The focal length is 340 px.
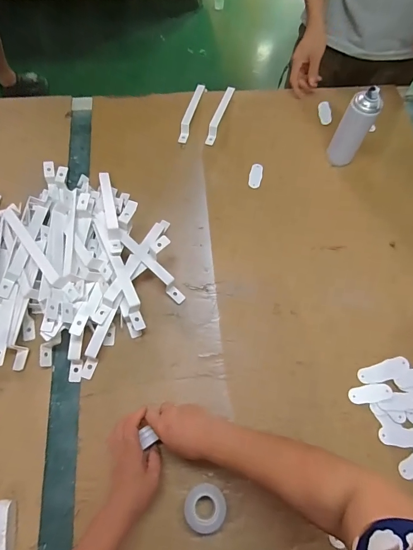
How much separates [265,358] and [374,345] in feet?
0.69

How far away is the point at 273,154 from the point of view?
33.42 inches

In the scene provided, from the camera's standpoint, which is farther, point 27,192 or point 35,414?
point 27,192

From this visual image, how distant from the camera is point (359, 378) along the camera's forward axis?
61.4 centimetres

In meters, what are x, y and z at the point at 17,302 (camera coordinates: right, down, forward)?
(-0.335, 0.048, 0.605)

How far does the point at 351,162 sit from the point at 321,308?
0.42 metres

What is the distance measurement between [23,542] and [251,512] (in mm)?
335

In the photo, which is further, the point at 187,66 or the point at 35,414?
the point at 187,66

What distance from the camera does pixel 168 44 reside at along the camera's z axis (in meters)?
2.47

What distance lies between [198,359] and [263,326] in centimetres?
13.9

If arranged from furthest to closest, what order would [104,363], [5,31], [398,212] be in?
[5,31] > [398,212] > [104,363]

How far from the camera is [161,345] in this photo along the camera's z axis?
632 mm

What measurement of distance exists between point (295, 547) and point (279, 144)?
81.7cm

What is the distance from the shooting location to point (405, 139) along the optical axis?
2.960 ft

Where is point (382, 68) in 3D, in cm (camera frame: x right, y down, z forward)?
(50.2, -59.1, 97.4)

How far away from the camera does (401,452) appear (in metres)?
0.56

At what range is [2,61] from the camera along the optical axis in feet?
6.25

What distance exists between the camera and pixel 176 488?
0.52m

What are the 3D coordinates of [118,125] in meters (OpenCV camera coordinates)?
(-0.222, -0.378, 0.859)

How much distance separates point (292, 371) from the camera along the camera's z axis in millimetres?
624

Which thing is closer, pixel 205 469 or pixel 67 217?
pixel 205 469

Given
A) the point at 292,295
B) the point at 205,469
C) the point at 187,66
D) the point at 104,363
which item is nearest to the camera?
the point at 205,469

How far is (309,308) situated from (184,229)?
310mm
